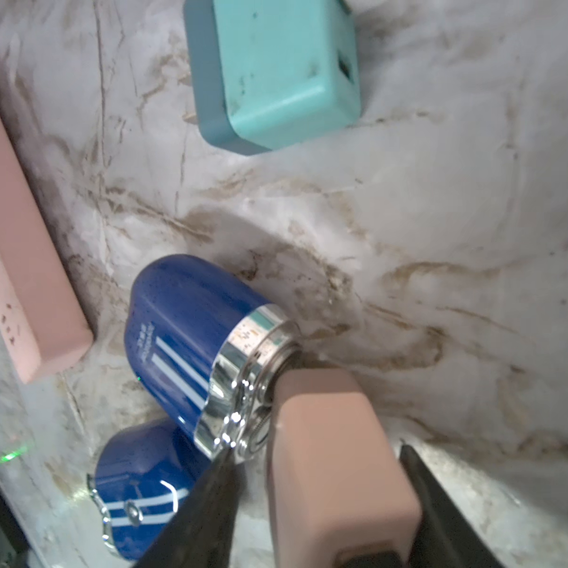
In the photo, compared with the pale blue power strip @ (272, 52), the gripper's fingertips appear lower.
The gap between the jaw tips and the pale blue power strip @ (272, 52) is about 0.11 meters.
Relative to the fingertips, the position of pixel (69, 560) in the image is lower.
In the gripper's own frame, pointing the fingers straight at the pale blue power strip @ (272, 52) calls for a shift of 0.01 meters left and 0.10 meters up.
